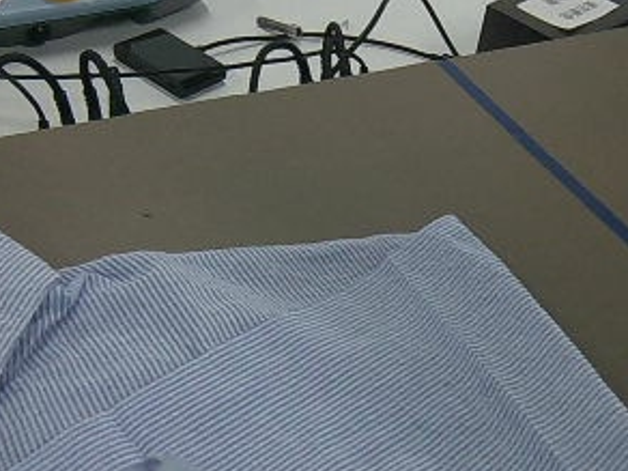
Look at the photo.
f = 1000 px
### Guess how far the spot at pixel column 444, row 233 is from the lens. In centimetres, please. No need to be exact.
46

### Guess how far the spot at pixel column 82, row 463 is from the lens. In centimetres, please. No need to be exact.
35

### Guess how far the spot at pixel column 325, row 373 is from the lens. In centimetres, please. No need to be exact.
39

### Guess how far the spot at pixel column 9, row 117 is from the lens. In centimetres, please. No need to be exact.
68

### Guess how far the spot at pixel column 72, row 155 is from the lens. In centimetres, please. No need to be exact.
49

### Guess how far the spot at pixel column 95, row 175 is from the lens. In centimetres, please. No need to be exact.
49

